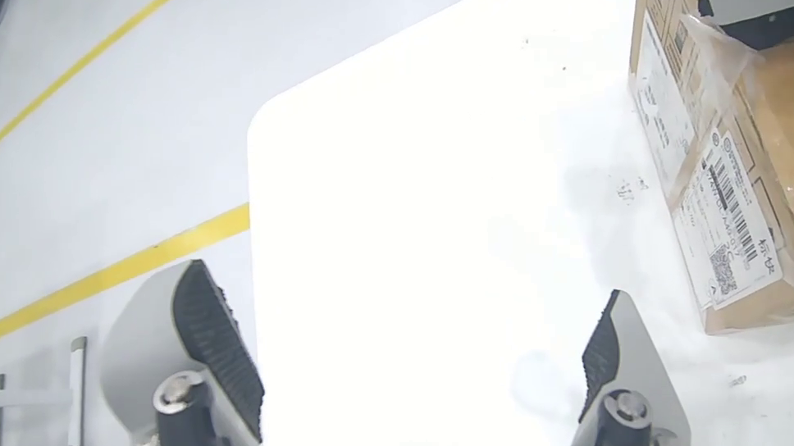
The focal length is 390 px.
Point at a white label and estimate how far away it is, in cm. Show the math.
Location: (718, 218)
Edges: (700, 160), (743, 297)
Size in pixels = sqrt((743 - 700)^2 + (297 - 160)^2) = 144 px
Actual size ≈ 8.0 cm
Depth = focal length * actual size / size in pixels = 390 * 8.0 / 144 = 21.7 cm
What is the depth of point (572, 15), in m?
0.386
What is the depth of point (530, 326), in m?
0.340
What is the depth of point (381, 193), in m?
0.429
